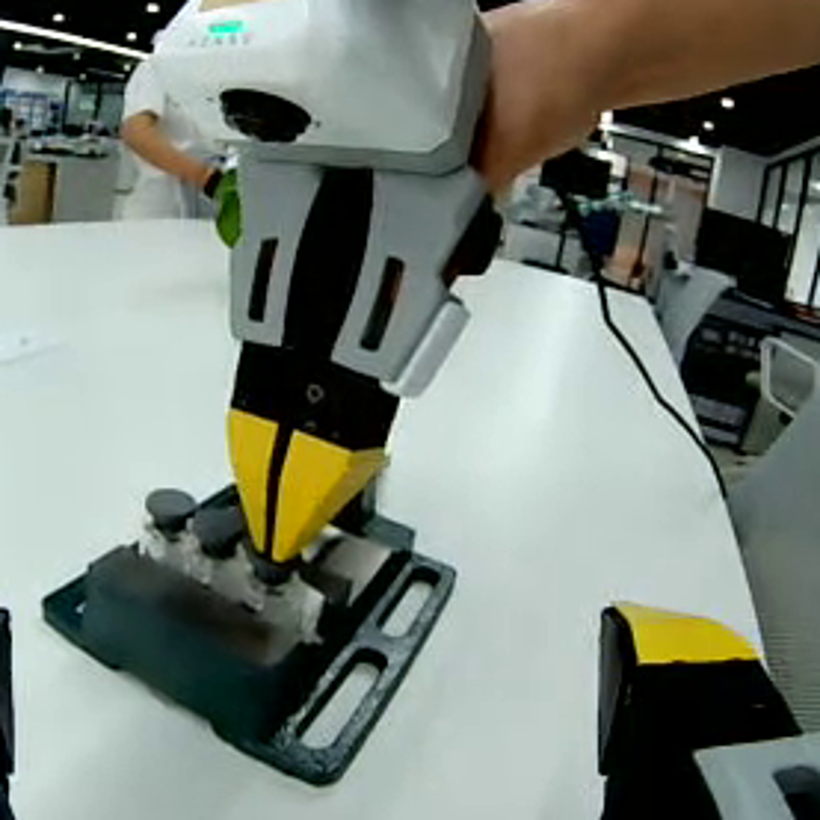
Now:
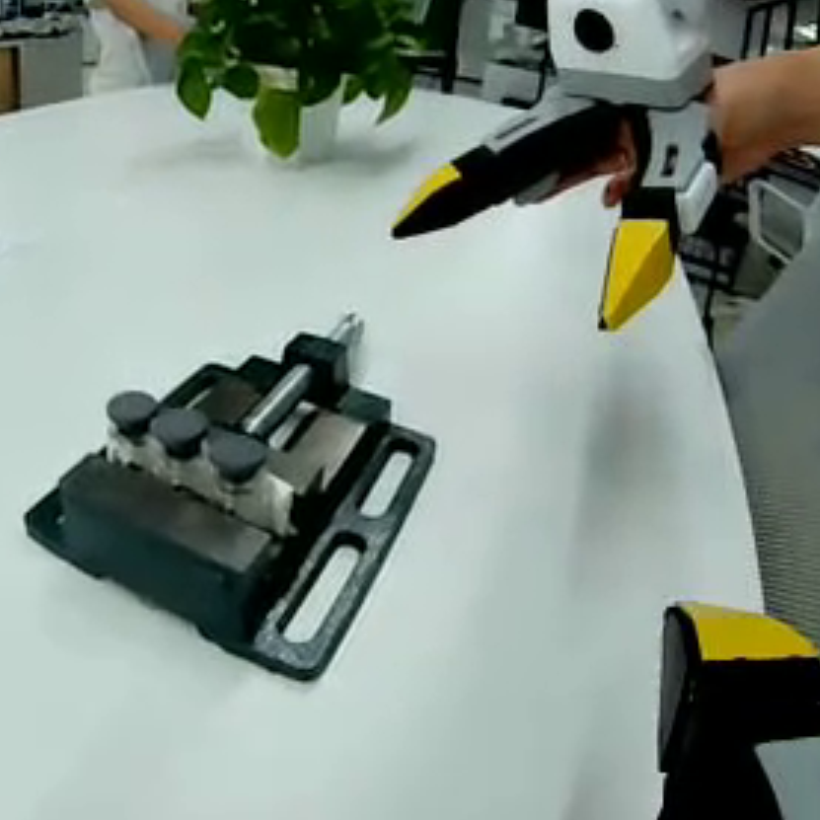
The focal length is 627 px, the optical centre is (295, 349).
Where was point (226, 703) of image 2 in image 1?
[241, 799]
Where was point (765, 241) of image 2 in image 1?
[775, 398]
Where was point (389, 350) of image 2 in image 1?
[415, 483]
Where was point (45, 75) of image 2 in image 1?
[78, 196]
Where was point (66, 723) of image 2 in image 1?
[68, 803]
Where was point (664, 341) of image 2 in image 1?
[673, 479]
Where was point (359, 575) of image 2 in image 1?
[378, 690]
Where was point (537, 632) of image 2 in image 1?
[552, 750]
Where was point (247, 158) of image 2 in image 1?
hidden
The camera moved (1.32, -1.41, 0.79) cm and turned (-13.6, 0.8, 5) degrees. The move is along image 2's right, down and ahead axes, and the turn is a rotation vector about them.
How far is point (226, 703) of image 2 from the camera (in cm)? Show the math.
In image 1: (241, 799)
Lens distortion: too large to triangulate
Depth by eye ≈ 18.5 cm
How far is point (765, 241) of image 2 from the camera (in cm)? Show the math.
In image 1: (775, 398)
Lens distortion: too large to triangulate
Depth by eye ≈ 188.6 cm
